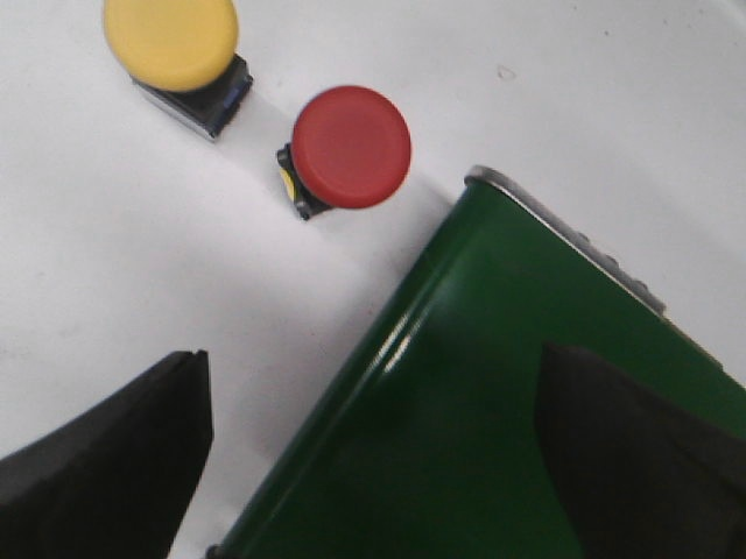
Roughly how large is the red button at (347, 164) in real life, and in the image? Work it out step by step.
Physical size ≈ 3.9 cm
Edge pixels: (329, 88), (359, 209)
Apparent size = √((359 - 329)² + (209 - 88)²) = 125 px
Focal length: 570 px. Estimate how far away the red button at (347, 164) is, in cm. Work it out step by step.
Distance from the camera = focal length × physical size / apparent size = 570 × 3.9 / 125 = 17.8 cm
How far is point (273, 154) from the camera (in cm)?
24.9
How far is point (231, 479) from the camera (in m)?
0.24
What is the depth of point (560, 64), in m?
0.28
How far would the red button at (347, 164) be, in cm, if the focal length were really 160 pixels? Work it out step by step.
Distance from the camera = focal length × physical size / apparent size = 160 × 3.9 / 125 = 5.0 cm
